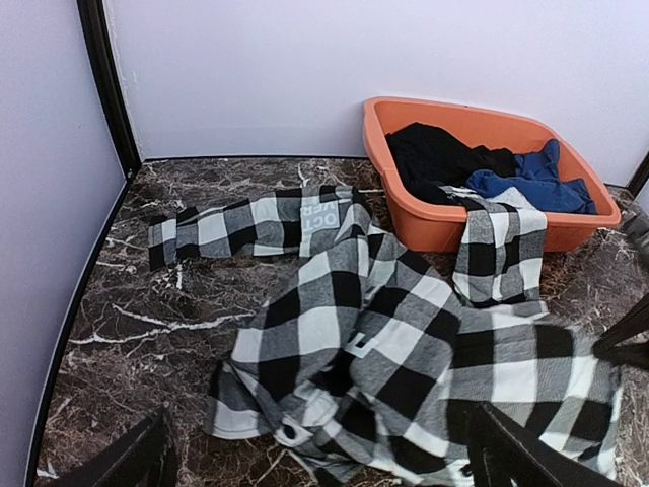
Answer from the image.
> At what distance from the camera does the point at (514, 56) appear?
Approximately 460 mm.
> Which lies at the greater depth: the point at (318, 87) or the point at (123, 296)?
The point at (318, 87).
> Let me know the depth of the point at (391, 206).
Depth: 418 mm.
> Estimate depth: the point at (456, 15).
It's 420 mm away.
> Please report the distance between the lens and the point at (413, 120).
Somewhere near 535 mm.
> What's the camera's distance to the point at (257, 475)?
Its depth is about 262 mm.
